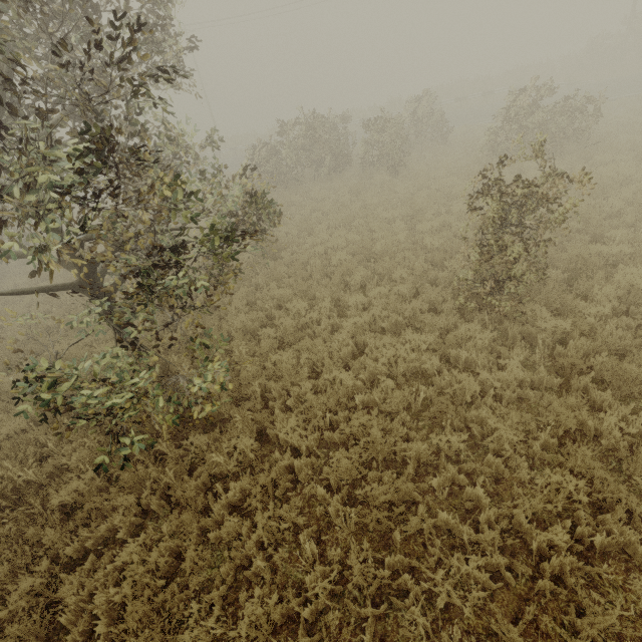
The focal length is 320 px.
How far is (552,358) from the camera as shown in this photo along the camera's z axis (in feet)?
19.2

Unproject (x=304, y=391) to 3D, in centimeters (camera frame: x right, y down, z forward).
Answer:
(-32, 136, 617)

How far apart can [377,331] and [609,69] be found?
113ft

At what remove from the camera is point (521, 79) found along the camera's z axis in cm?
2945

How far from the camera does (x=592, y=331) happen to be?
5988 millimetres

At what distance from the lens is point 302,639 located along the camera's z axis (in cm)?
335

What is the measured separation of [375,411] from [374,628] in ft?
8.26

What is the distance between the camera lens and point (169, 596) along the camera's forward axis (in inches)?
145

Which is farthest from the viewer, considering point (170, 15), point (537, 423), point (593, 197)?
point (593, 197)

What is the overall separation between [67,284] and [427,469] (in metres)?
7.63

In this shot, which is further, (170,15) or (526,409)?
(170,15)

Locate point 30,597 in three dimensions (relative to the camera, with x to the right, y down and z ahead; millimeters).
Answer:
(-3778, 3595, 4176)

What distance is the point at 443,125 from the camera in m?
18.4

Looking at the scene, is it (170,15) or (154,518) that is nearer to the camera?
(154,518)

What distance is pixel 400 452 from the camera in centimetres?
494

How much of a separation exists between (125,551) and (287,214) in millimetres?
13335

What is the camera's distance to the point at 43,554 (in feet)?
15.4

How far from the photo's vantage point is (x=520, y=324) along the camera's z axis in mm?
6383

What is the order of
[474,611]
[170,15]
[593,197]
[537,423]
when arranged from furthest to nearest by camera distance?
[593,197] > [170,15] > [537,423] > [474,611]

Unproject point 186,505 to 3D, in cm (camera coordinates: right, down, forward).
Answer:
(-217, 296, 516)

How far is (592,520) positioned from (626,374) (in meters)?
2.32

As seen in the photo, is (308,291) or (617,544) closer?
(617,544)

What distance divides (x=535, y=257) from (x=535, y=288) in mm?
908
